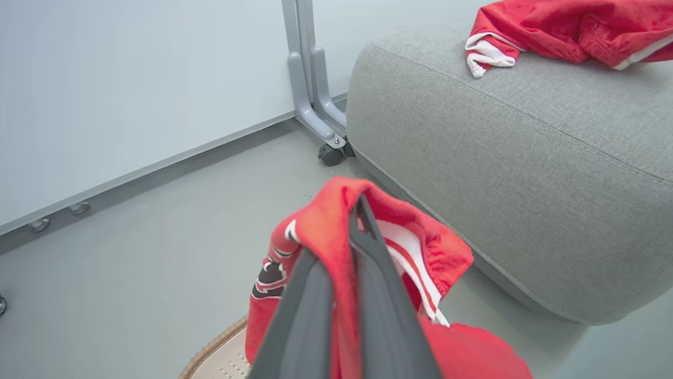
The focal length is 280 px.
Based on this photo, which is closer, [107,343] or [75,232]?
[107,343]

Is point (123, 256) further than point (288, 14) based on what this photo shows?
No

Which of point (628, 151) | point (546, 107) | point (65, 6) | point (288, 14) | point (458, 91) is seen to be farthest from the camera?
point (288, 14)

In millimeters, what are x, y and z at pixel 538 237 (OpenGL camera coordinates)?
(247, -59, -340)

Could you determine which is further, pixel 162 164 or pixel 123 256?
pixel 162 164

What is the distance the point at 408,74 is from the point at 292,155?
42.6cm

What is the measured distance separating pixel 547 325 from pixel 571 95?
381 millimetres

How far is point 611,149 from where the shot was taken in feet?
0.91

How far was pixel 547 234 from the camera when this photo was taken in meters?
0.33

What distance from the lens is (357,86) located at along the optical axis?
53.2 centimetres

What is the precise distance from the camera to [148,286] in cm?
53.1

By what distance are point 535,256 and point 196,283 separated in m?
0.56

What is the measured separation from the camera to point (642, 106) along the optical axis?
28.8 centimetres

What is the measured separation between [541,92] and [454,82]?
10.5 cm

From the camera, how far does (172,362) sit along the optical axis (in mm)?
444

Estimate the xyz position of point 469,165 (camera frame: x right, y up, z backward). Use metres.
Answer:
(0.181, 0.033, -0.381)

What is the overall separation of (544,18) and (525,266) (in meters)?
0.32

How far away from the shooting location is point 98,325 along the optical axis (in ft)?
1.58

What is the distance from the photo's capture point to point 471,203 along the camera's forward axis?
403 millimetres

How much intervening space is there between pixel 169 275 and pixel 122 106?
0.35 metres

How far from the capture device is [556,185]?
1.003 ft

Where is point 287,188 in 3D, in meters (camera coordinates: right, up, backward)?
(-0.119, 0.003, -0.695)

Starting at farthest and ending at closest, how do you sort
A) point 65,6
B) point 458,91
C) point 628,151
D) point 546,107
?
point 65,6
point 458,91
point 546,107
point 628,151
